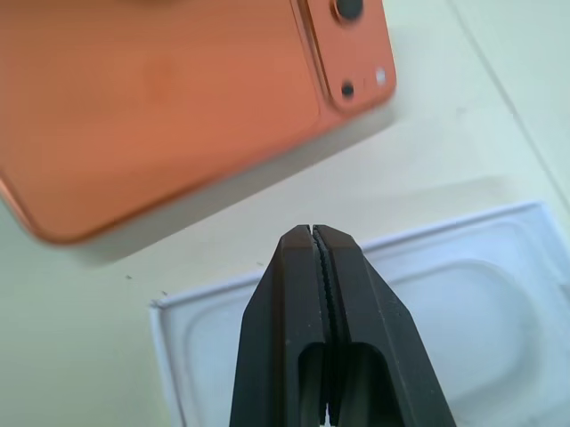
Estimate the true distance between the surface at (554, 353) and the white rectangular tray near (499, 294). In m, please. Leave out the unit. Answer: 0.037
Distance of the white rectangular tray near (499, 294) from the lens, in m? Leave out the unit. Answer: 0.165
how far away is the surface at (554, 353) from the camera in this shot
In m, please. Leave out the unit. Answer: 0.162
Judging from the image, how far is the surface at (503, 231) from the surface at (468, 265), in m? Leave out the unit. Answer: 0.033
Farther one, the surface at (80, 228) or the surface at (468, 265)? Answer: surface at (468, 265)
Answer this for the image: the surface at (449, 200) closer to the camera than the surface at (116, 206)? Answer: No.
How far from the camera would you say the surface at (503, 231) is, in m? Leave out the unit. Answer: 0.180
